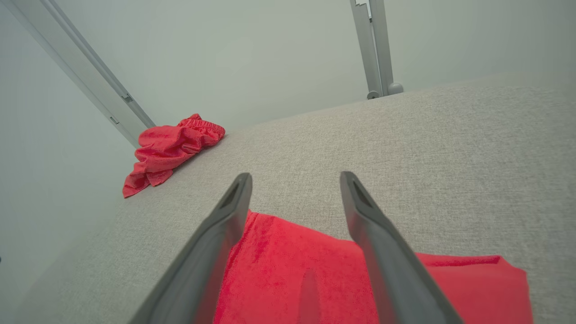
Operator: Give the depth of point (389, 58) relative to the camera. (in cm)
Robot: 61.1 centimetres.
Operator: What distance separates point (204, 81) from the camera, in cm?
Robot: 83.7 centimetres.
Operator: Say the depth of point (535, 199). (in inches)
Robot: 6.2 inches.
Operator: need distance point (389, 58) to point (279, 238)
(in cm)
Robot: 62.6 centimetres.
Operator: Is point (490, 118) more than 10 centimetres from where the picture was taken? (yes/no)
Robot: Yes.
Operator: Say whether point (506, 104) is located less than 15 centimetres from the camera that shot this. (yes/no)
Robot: No.
